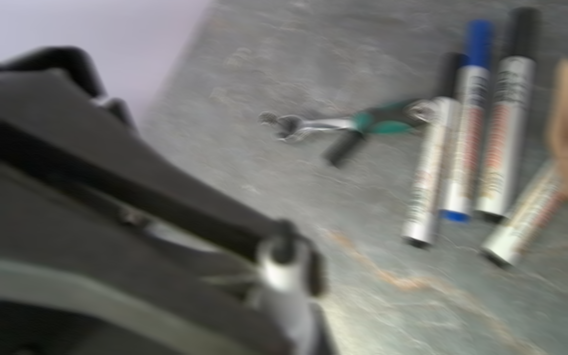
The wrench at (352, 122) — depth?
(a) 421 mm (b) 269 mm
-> b
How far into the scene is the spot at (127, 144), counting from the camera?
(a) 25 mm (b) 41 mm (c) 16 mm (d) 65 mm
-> d
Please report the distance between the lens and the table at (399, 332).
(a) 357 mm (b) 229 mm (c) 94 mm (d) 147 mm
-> b
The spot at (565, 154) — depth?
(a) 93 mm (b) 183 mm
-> a
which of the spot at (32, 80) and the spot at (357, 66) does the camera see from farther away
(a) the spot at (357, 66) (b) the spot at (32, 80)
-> a
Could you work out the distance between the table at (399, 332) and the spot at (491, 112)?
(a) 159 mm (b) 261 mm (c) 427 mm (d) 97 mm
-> a
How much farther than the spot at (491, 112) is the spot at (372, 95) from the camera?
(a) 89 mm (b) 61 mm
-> b
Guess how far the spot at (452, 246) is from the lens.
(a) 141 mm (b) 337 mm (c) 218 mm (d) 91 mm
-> c
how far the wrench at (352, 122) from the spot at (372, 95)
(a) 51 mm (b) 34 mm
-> b
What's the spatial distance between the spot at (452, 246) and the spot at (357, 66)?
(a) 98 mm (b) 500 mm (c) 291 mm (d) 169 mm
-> d
